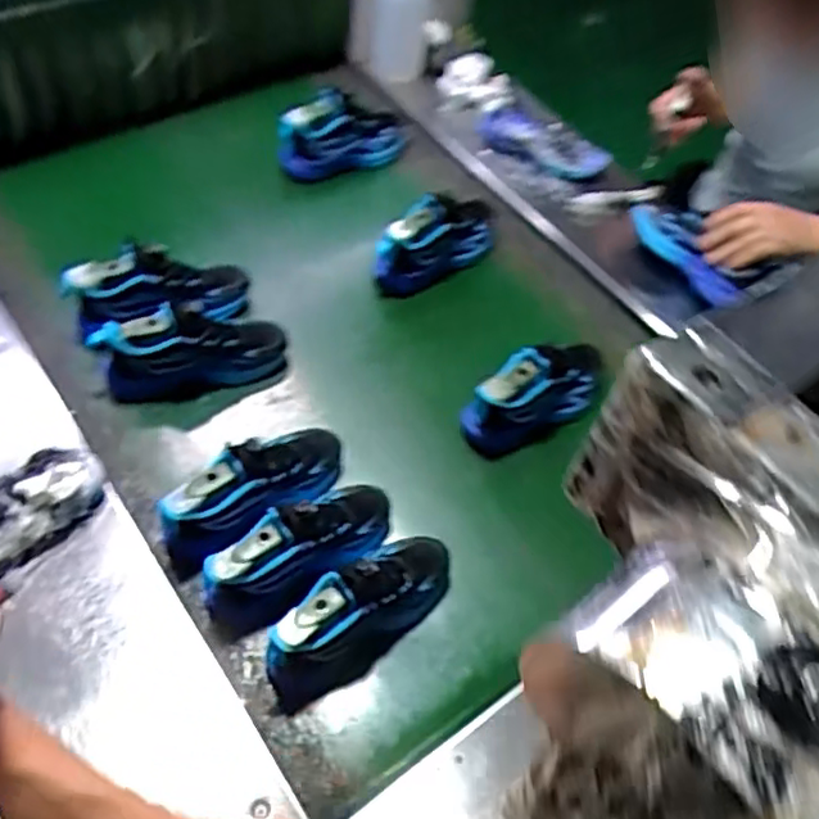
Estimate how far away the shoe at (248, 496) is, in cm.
95.1
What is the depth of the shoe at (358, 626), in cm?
87.2
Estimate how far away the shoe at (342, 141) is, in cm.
149.1
